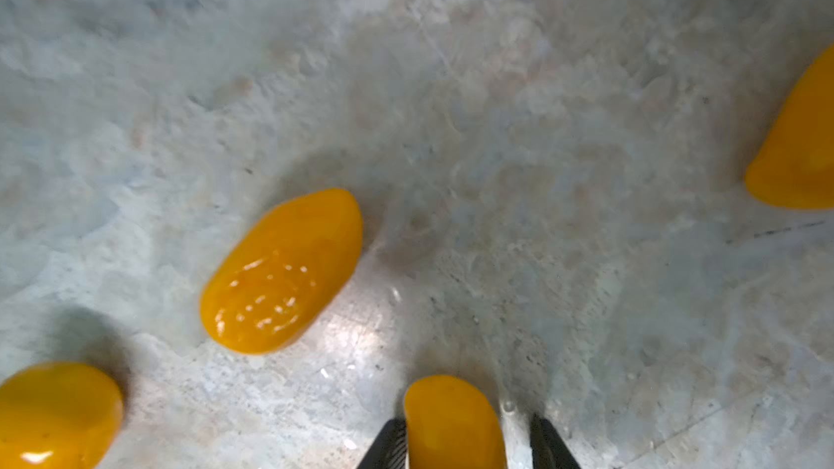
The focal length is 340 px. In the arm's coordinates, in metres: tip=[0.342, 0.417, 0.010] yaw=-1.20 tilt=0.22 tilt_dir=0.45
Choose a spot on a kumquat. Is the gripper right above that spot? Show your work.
Kumquat: pixel (457, 460)
Spot straight below the gripper: (461, 438)
Error right in the image ≈ -0.001 m
Error up in the image ≈ 0.009 m, after correcting for the viewing angle (in raw pixels, the point is below the landing spot)
Image right, in the arm's axes = (cos(yaw), sin(yaw)) = (cos(-1.20), sin(-1.20)) = (0.362, -0.932)
Image up, in the arm's axes = (-sin(yaw), cos(yaw)) = (0.932, 0.362)
Move = error right × image right + error up × image up = -0.001 × (0.362, -0.932) + 0.009 × (0.932, 0.362) = (0.008, 0.004) m
Target = tip + move = (0.342, 0.417) + (0.008, 0.004) = (0.350, 0.421) m
Length of the move = √(0.008² + 0.004²) = 0.009 m
Lined up (within 0.02 m)? 0.009 < 0.02, so yes
